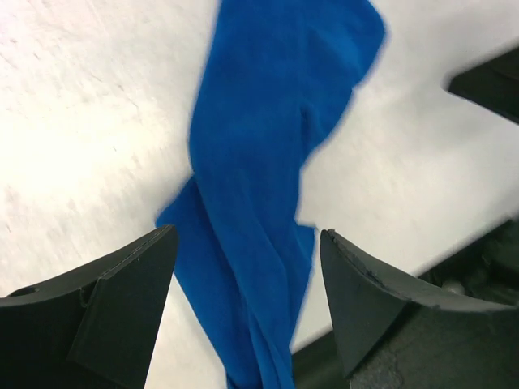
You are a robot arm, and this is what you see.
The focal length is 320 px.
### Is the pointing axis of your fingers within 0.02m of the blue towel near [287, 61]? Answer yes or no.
No

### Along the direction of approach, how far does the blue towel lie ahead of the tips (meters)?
0.200m

